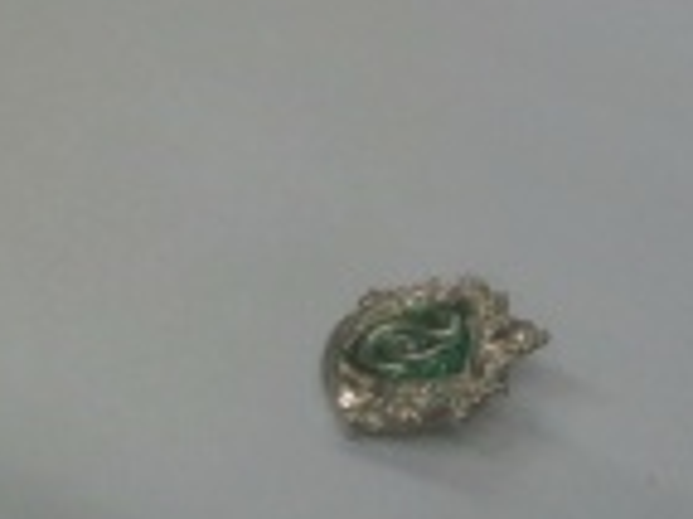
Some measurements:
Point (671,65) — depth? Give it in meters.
0.278 m
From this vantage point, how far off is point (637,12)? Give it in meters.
0.294 m
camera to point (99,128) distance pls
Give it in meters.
0.249 m
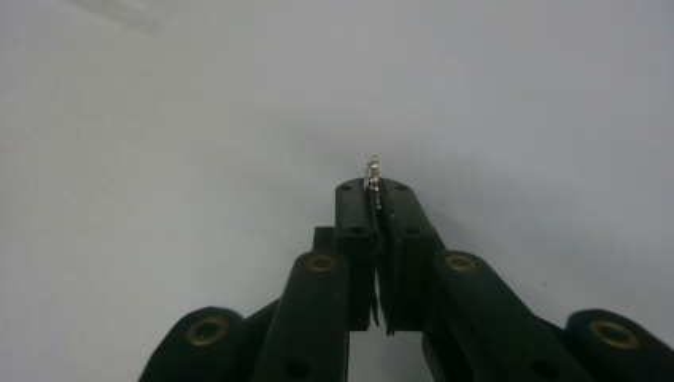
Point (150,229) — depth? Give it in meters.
0.143 m
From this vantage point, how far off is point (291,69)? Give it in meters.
0.174 m
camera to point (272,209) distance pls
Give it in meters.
0.142 m
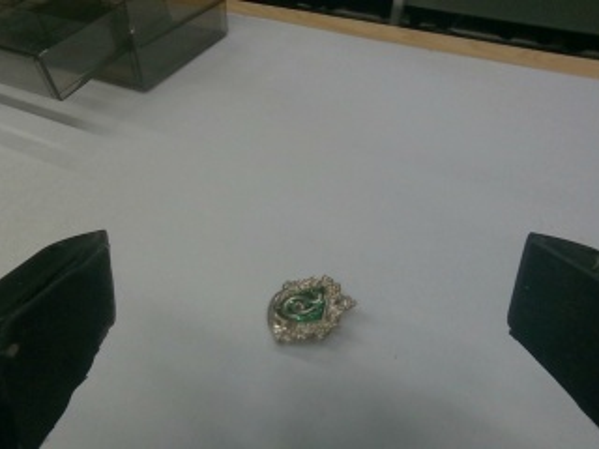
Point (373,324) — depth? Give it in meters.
0.190 m
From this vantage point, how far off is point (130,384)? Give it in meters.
0.163 m
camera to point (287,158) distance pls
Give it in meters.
0.273 m
